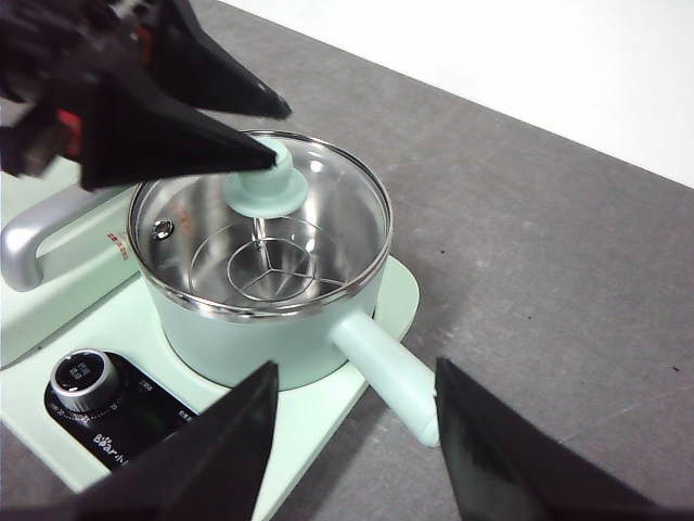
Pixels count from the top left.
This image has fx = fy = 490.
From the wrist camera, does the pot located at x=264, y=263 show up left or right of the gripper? Hmm, left.
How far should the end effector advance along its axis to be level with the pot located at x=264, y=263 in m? 0.217 m or so.
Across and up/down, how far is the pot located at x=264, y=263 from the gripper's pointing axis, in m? Move 0.065 m to the left and 0.056 m down.
